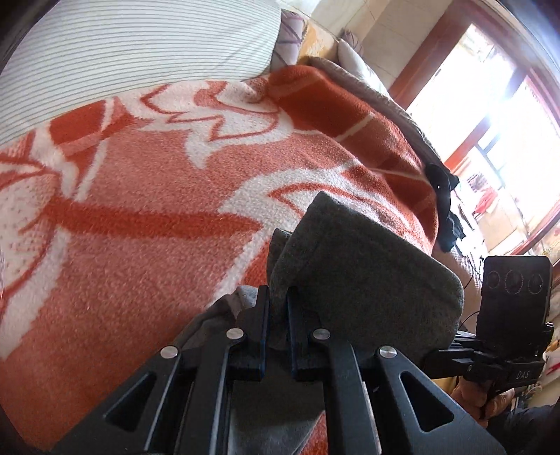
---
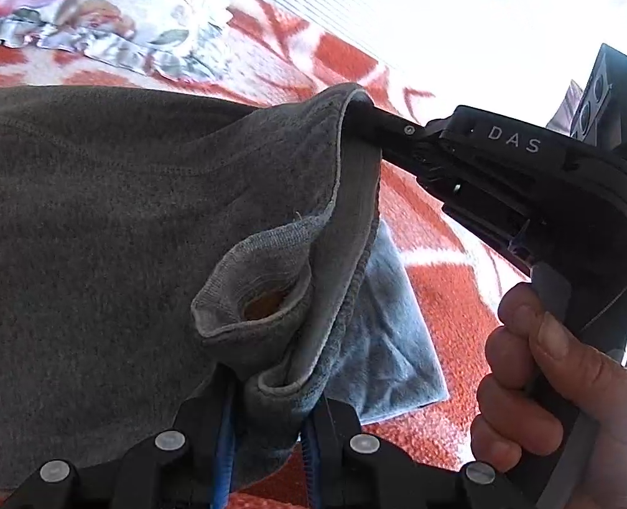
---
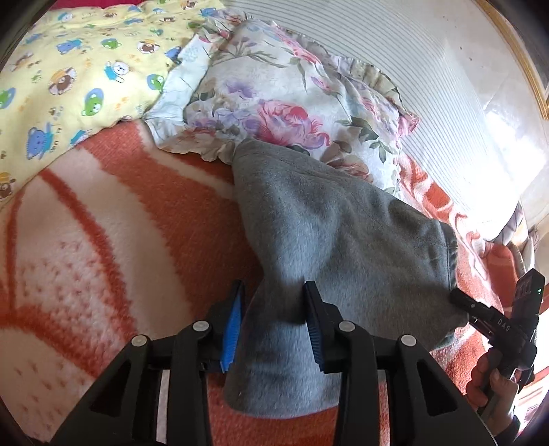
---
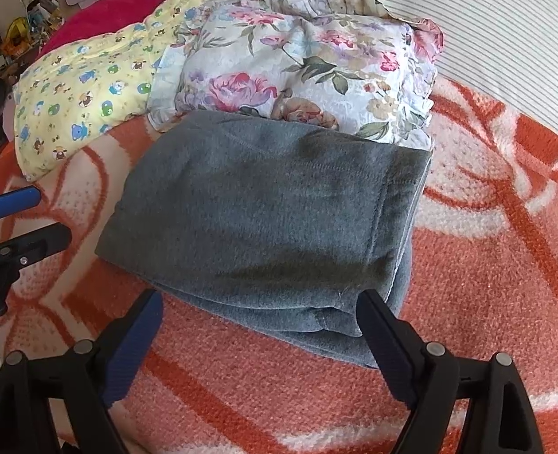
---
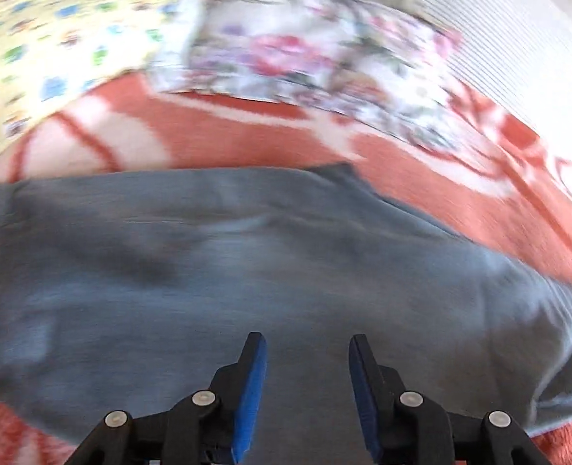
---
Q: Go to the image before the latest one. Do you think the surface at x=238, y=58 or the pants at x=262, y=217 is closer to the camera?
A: Between the surface at x=238, y=58 and the pants at x=262, y=217, the lens is nearest to the pants at x=262, y=217.
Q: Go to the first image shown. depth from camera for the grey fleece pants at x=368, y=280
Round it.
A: In camera coordinates, the grey fleece pants at x=368, y=280 have a depth of 10 cm.
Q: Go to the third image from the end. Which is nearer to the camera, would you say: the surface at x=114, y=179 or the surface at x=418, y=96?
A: Checking the surface at x=114, y=179 against the surface at x=418, y=96, the one with less depth is the surface at x=114, y=179.
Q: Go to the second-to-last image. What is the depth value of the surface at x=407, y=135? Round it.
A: The camera depth at the surface at x=407, y=135 is 32 cm.
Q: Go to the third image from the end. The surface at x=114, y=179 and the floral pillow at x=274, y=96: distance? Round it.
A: The direct distance between the surface at x=114, y=179 and the floral pillow at x=274, y=96 works out to 21 cm.
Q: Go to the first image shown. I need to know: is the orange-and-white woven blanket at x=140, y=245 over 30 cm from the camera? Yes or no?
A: no
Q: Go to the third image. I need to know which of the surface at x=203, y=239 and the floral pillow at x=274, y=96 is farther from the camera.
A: For the surface at x=203, y=239 versus the floral pillow at x=274, y=96, the deeper object is the floral pillow at x=274, y=96.
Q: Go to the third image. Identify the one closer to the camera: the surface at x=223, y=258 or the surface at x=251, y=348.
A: Depth-wise, of the surface at x=223, y=258 and the surface at x=251, y=348, the nearer is the surface at x=251, y=348.
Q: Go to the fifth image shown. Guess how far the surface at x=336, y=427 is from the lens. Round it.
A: The distance between the lens and the surface at x=336, y=427 is 16 cm.
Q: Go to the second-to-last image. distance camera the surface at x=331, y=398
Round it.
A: The surface at x=331, y=398 is at a depth of 18 cm.
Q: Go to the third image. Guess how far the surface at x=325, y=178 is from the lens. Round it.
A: The camera's distance to the surface at x=325, y=178 comes out to 20 cm.
